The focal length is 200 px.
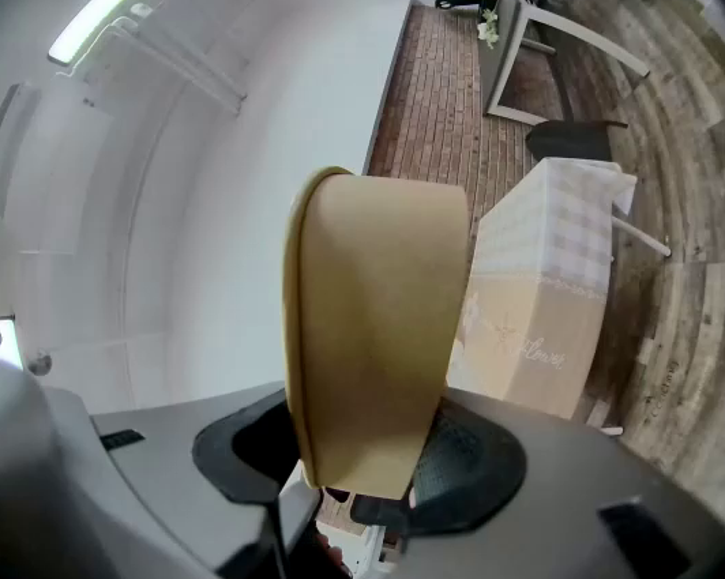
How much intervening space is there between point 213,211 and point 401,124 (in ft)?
5.31

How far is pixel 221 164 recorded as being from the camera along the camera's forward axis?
4.580 feet

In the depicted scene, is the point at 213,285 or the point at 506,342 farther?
the point at 213,285

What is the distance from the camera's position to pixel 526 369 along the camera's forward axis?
15.76 inches

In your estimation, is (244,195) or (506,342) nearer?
(506,342)

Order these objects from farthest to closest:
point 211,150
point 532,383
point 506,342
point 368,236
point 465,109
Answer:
point 211,150
point 465,109
point 506,342
point 532,383
point 368,236

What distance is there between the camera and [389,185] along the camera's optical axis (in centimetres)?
7.0

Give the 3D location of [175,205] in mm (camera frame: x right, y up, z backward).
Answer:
(-1753, 777, -1419)

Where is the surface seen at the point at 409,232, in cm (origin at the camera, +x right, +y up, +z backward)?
(1.5, 1.9, -6.5)

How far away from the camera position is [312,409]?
79mm

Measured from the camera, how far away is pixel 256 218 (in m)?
1.31

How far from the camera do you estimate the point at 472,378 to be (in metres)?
0.65

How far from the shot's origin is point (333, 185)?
0.230ft

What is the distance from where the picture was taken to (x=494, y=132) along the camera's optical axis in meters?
1.01

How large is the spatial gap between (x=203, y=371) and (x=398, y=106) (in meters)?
2.70

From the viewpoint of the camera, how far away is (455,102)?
1.06 m

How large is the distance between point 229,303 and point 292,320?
1.65 metres

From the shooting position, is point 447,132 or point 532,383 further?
point 447,132

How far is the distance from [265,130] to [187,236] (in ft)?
3.85

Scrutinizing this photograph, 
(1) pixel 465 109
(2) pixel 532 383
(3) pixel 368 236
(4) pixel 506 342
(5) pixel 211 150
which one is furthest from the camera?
(5) pixel 211 150

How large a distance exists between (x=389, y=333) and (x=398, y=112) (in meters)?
1.69

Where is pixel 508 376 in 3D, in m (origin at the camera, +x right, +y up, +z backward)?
(0.357, -0.215, -0.424)

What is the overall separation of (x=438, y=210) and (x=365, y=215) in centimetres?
2.5
